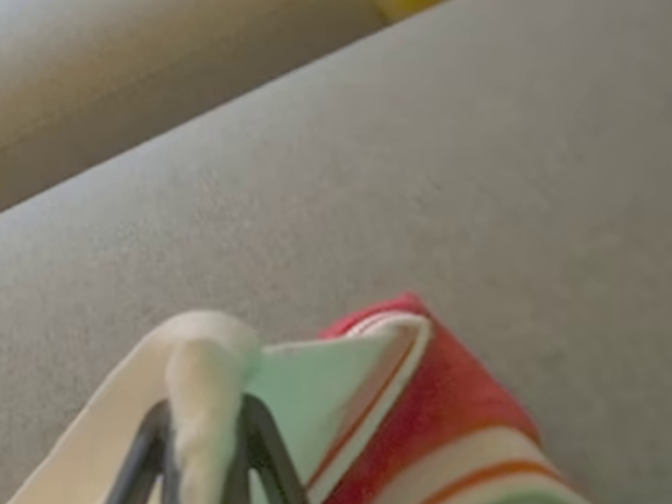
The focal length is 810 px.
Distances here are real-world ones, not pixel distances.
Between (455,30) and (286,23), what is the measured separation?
0.257m

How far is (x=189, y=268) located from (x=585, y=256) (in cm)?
11.1

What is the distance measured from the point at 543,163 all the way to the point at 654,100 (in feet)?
0.123

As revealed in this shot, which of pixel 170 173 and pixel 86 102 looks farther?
pixel 86 102

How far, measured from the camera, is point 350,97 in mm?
309

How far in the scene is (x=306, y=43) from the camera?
570mm

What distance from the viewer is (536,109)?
10.31 inches

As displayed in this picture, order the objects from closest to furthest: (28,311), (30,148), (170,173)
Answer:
(28,311), (170,173), (30,148)

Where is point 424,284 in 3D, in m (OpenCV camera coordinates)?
(0.022, 0.008, 0.210)

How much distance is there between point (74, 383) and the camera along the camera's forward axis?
0.219 metres

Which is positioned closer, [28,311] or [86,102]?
[28,311]

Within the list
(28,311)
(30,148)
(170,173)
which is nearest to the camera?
(28,311)

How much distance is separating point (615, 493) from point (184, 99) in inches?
17.87

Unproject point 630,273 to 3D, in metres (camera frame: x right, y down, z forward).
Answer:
(0.064, 0.005, 0.195)

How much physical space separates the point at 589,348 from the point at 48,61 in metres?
0.483

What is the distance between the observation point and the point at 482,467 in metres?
0.149

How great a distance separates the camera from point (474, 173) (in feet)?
0.795

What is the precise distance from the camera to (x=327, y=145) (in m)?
0.282

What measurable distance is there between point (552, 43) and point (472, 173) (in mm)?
79

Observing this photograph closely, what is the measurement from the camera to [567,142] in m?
0.242

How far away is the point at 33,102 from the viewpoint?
0.544 metres

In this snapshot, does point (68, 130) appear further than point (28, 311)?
Yes

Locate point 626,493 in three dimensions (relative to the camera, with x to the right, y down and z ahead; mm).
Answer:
(51, 43, 154)
